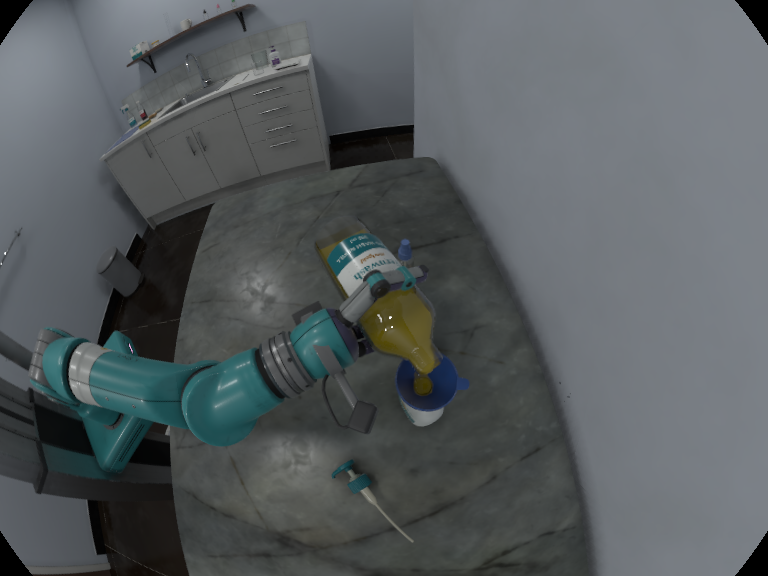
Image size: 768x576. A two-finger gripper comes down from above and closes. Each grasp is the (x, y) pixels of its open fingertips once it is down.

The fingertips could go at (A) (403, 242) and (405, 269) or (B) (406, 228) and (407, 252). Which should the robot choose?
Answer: A

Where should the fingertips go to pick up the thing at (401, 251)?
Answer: [[392, 255], [417, 255]]

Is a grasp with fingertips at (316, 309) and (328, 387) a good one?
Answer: Yes

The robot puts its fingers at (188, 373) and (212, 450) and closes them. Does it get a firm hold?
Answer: No

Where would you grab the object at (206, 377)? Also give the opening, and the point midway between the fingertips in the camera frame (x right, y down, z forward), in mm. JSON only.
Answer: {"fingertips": [[298, 315], [337, 389]], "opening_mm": 83, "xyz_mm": [-61, 56, 235]}

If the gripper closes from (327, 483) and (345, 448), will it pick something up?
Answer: No

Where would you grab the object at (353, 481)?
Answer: [[337, 460], [364, 495]]

